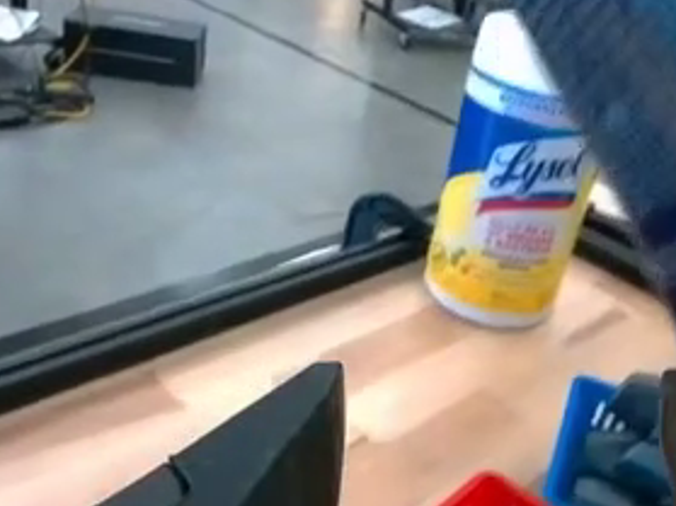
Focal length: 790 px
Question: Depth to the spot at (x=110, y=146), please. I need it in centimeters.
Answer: about 280.1 cm

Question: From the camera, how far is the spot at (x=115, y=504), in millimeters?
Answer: about 70 mm

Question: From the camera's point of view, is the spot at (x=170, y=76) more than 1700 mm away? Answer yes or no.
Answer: yes

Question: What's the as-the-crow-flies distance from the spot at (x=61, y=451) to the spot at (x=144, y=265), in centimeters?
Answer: about 178.4 cm

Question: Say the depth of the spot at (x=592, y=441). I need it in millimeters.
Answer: about 418 mm

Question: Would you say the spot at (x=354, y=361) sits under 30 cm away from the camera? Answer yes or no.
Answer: no

